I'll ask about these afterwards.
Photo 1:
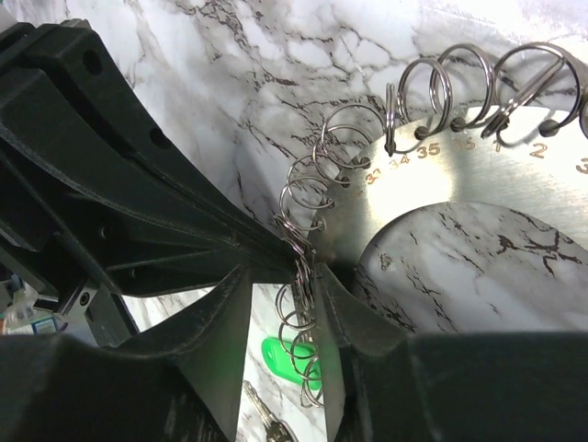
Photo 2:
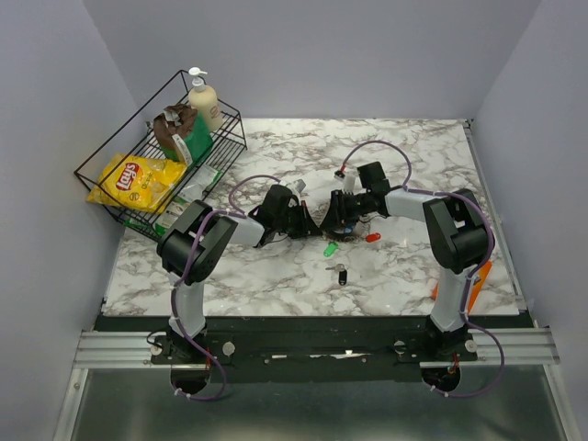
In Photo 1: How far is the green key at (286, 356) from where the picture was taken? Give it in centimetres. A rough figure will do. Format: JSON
{"result_cm": 19}
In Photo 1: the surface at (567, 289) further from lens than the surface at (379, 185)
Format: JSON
{"result": false}
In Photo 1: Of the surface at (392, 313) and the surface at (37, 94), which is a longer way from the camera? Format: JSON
{"result": "surface at (392, 313)"}
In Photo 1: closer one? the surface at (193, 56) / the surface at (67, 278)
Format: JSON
{"result": "surface at (67, 278)"}
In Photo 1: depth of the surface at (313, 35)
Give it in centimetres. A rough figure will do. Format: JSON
{"result_cm": 14}
